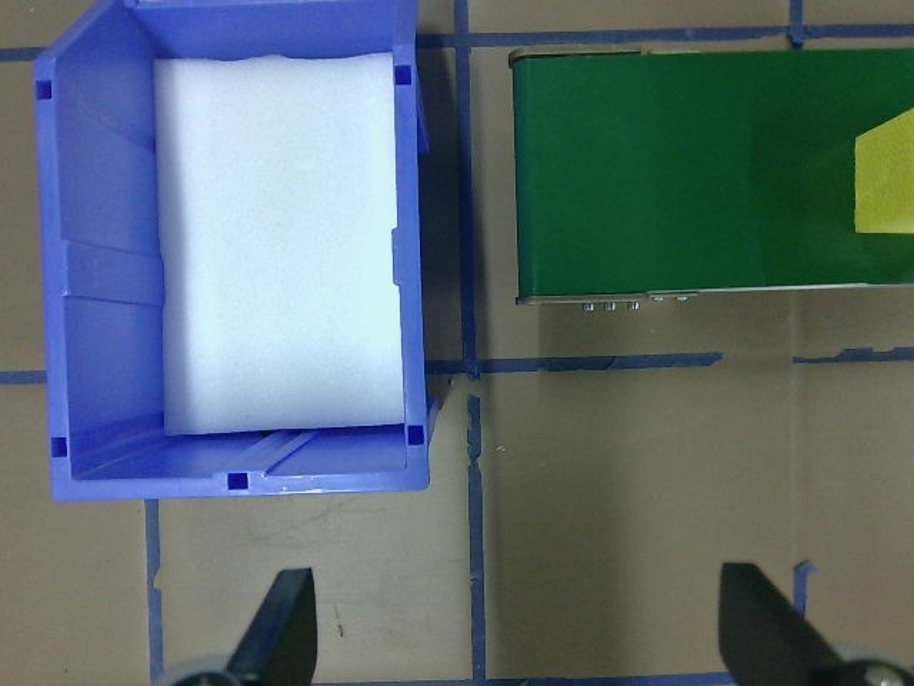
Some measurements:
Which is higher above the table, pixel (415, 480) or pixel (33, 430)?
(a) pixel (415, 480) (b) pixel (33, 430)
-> a
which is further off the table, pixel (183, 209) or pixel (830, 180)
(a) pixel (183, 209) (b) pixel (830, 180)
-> b
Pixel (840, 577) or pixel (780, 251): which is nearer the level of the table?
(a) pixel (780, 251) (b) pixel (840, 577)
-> b
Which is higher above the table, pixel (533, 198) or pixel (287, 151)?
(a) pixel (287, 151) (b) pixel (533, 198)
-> b
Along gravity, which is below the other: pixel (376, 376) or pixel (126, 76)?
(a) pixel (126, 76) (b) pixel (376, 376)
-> b
